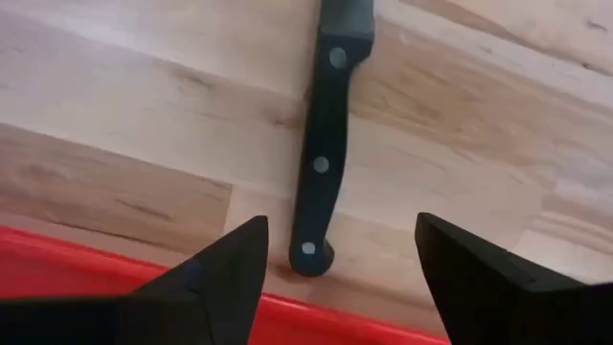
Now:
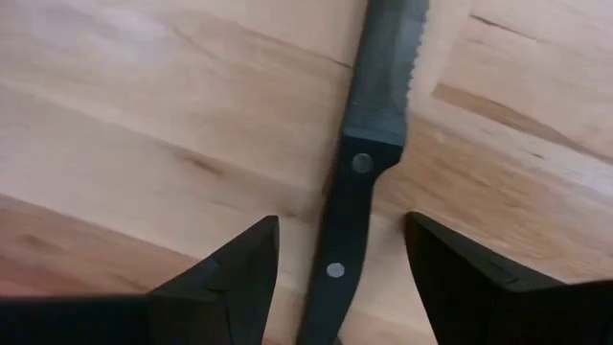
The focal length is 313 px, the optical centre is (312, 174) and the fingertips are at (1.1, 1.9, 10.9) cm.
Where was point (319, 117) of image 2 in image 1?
[298, 23]
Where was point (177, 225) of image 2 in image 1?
[176, 142]
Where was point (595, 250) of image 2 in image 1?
[542, 137]
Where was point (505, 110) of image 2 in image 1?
[459, 10]
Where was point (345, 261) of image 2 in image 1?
[329, 155]
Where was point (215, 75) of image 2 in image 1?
out of view
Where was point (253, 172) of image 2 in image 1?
[242, 82]
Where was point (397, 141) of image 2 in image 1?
[367, 35]
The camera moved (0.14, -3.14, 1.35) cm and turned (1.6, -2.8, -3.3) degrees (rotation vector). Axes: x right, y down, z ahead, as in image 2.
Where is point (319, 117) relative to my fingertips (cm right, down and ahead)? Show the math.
In image 1: (298, 23)
Lens distortion: small
Corrected for the turn = (298, 23) rotated by (-1.6, 2.8, 3.3) degrees = (322, 34)
Parallax in y = 34 - 117 = -83 px
Pixels from centre = 34 - 174 = -140 px
Depth = (focal length · move down - pixels from centre · move ahead) / parallax = (313 · (-3.14) - (-140) · 1.35) / (-83) = (-982.82 - (-189)) / (-83) = -793.82 / (-83) = 9.6 cm
Right of the camera = (x - centre x) · depth / focal length = (319 - 312) · 9.6 / 313 = 0.2 cm
Down from the camera = (y - centre y) · depth / focal length = (117 - 174) · 9.6 / 313 = -1.7 cm
From the fingertips = (right, down, depth) - fingertips = (0.2, -1.7, 9.6) - (1.1, 1.9, 10.9) = (-0.9, -3.6, -1.3) cm
Would closing now pinch that exact spot? no
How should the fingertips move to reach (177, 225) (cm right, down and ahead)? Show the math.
In image 1: (176, 142)
Lens distortion: small
Corrected for the turn = (176, 142) rotated by (-1.6, 2.8, 3.3) degrees = (196, 144)
Parallax in y = 144 - 225 = -81 px
Pixels from centre = 144 - 174 = -30 px
Depth = (focal length · move down - pixels from centre · move ahead) / parallax = (313 · (-3.14) - (-30) · 1.35) / (-81) = (-982.82 - (-40.5)) / (-81) = -942.32 / (-81) = 11.6 cm
Right of the camera = (x - centre x) · depth / focal length = (177 - 312) · 11.6 / 313 = -5.0 cm
Down from the camera = (y - centre y) · depth / focal length = (225 - 174) · 11.6 / 313 = 1.9 cm
From the fingertips = (right, down, depth) - fingertips = (-5.0, 1.9, 11.6) - (1.1, 1.9, 10.9) = (-6.1, 0.0, 0.7) cm
Would closing now pinch that exact spot? no
